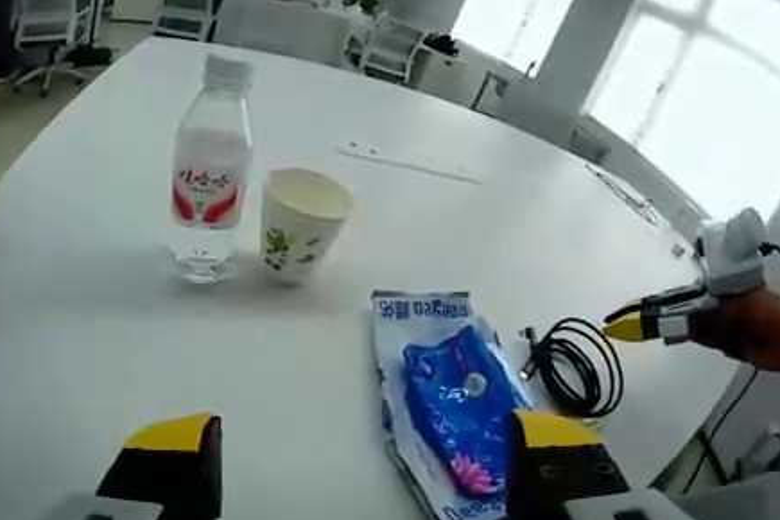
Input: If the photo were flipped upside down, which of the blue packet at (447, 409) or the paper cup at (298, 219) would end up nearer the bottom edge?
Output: The paper cup
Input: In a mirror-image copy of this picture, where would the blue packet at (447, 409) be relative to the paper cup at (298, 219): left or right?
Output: Left
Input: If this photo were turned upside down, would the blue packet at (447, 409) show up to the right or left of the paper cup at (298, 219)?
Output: Left
